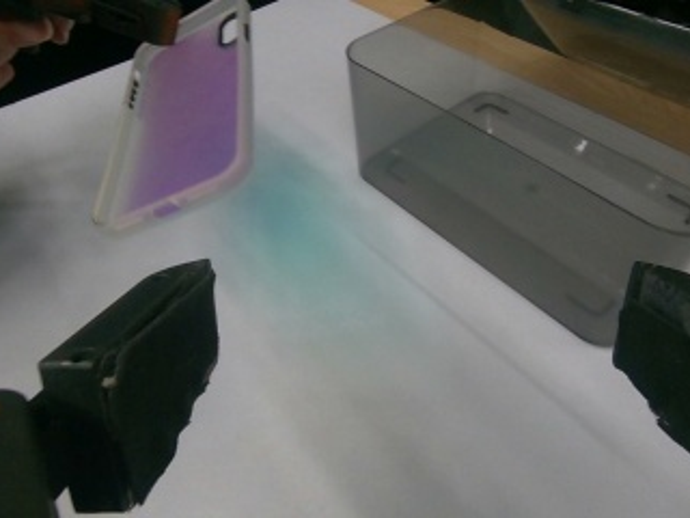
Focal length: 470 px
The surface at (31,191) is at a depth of 388 mm.
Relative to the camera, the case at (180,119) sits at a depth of 222 mm.
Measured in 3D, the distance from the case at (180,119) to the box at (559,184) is 179 mm.
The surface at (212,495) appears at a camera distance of 231 mm.
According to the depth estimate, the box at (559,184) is 212 mm from the camera.
